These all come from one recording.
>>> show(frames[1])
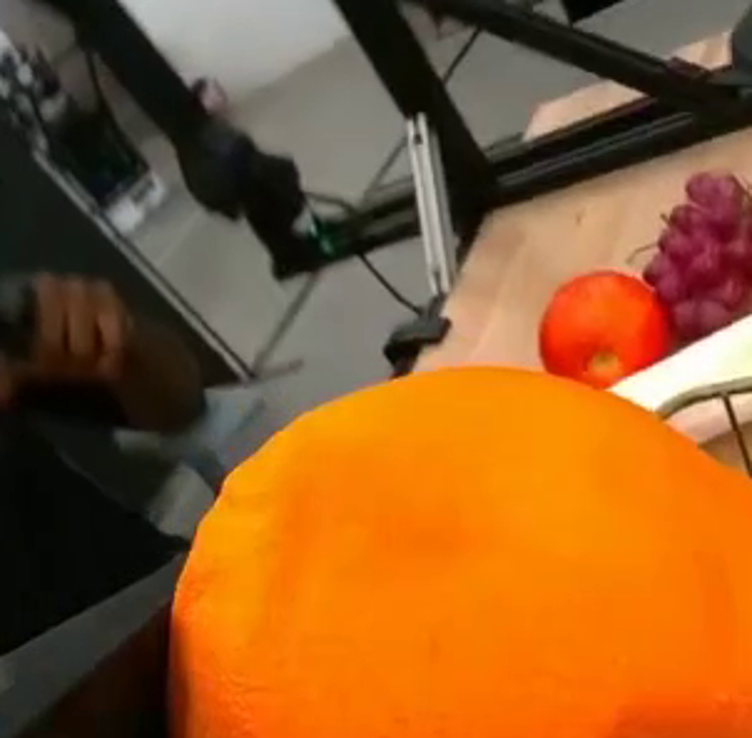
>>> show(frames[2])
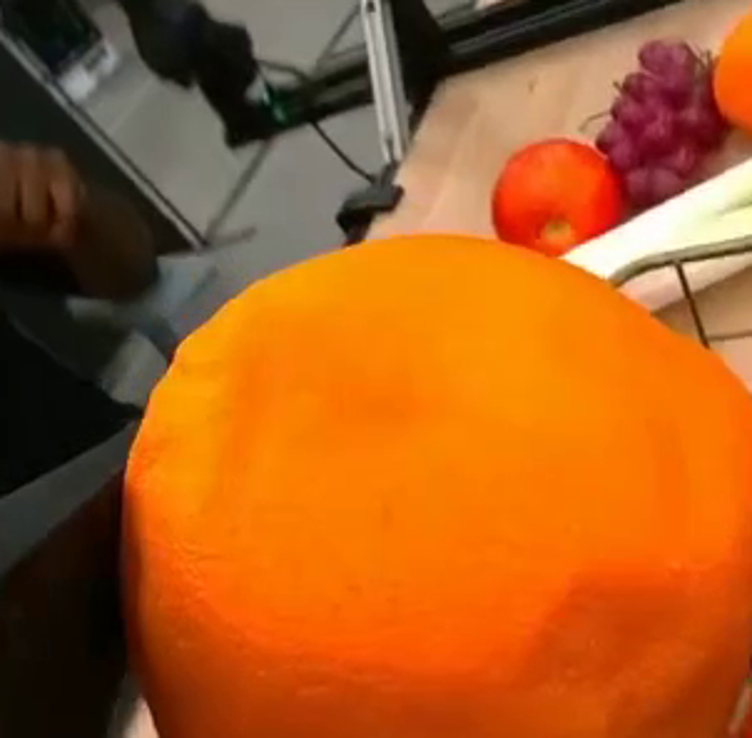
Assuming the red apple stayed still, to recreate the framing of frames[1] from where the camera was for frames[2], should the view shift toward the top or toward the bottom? toward the top
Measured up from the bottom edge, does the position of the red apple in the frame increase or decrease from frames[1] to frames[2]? increase
